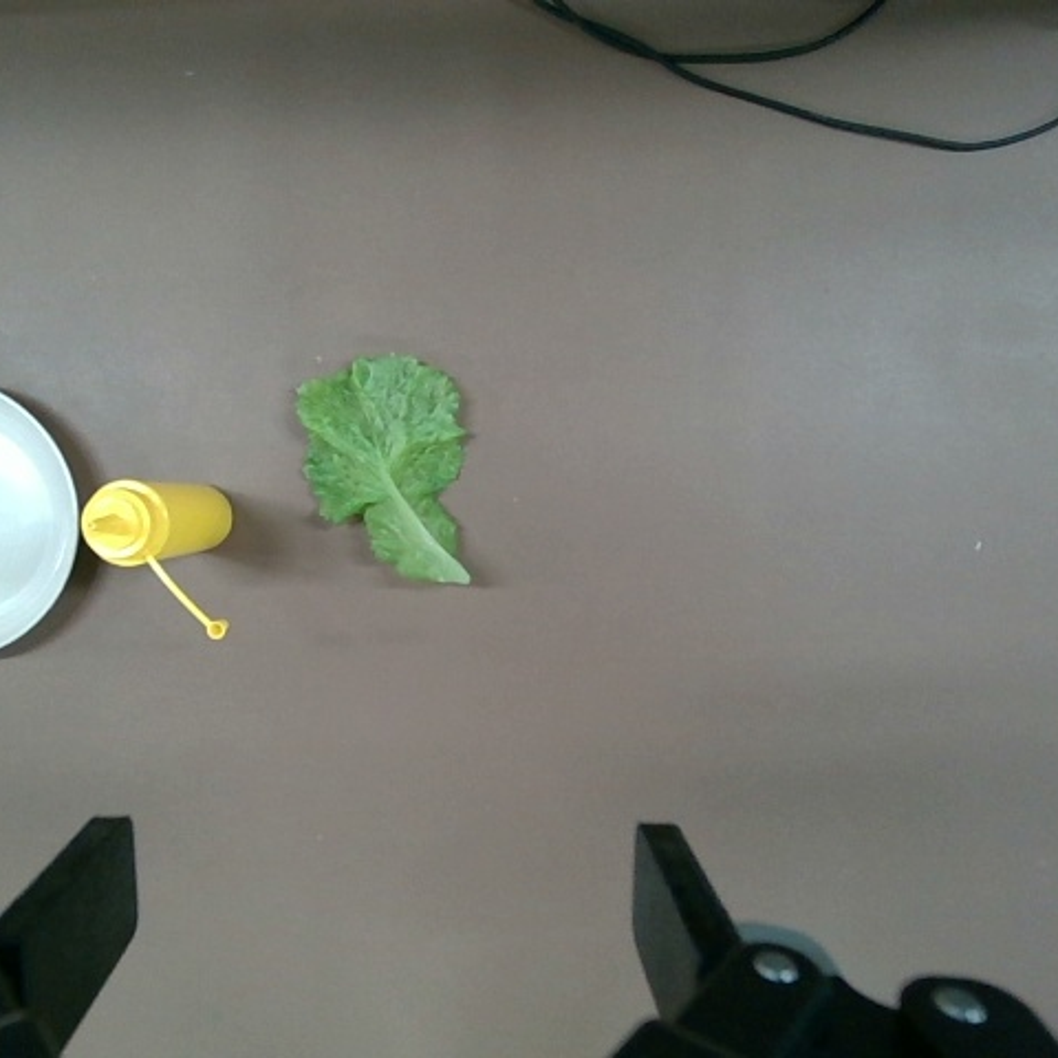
Q1. Suppose the yellow squeeze bottle at pixel column 137, row 523 and the lettuce leaf at pixel column 386, row 435 trade spots. Would the yellow squeeze bottle at pixel column 137, row 523 then be the one farther right in the image?
A1. Yes.

Q2. To tow the lettuce leaf at pixel column 386, row 435 over to the yellow squeeze bottle at pixel column 137, row 523, which way should the robot drag it, left or right?
A2. Left.

